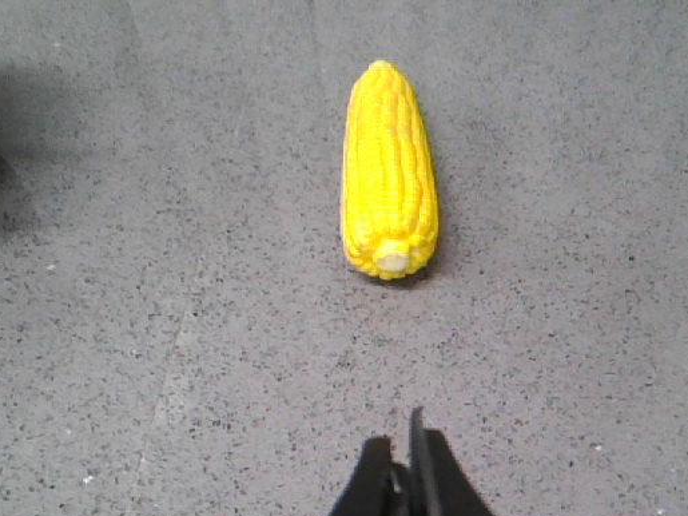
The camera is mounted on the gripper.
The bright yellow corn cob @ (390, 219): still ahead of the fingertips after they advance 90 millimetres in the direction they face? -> Yes.
